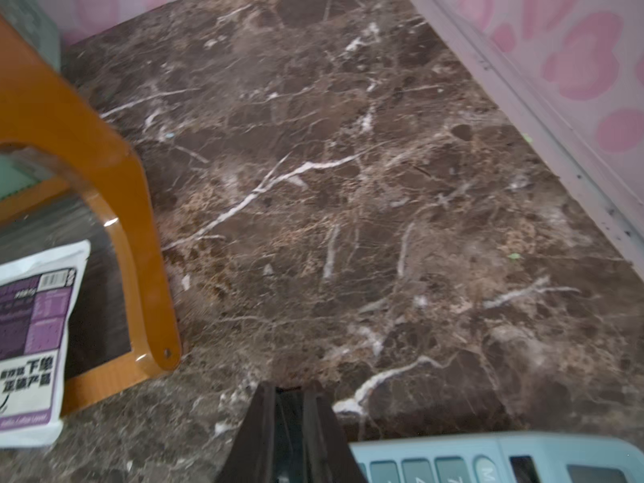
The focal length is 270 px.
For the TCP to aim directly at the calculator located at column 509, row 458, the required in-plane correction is 11.2cm to the right and 6.4cm down.
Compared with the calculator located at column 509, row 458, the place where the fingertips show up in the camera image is higher.
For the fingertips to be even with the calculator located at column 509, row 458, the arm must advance 1.5cm.
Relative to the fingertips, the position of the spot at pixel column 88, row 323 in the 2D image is higher.
